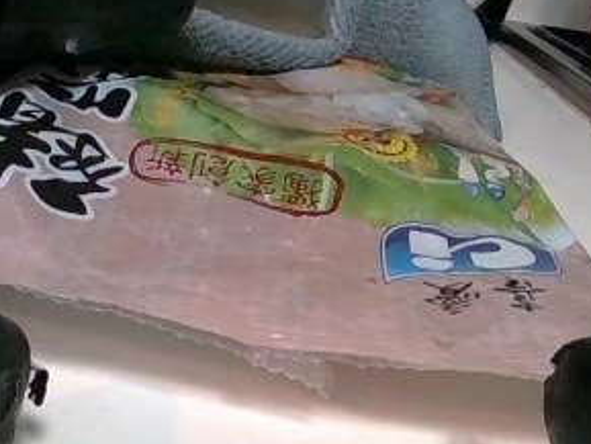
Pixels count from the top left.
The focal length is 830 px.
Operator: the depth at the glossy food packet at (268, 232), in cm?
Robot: 14.1cm
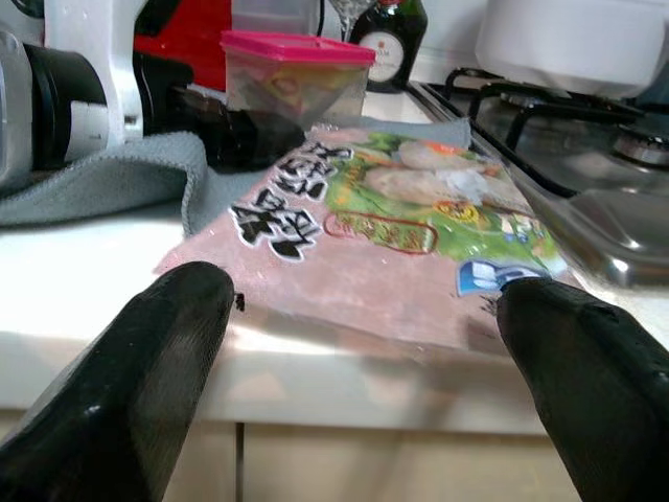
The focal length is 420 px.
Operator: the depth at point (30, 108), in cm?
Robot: 14.8cm
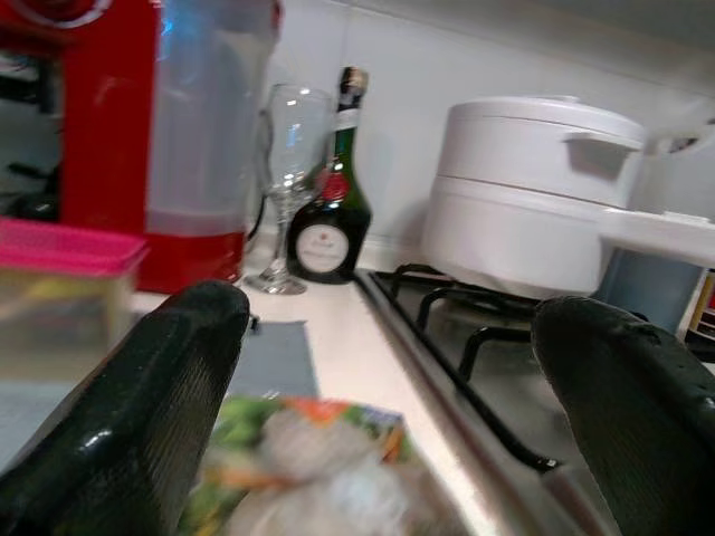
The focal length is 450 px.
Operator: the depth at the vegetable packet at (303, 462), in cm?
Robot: 15.4cm
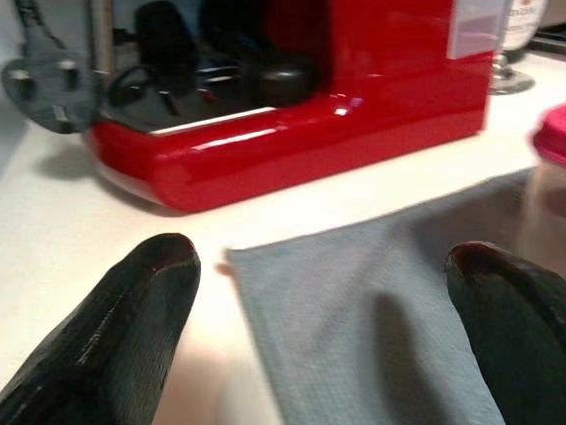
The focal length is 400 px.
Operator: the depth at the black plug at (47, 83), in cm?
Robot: 19.8cm
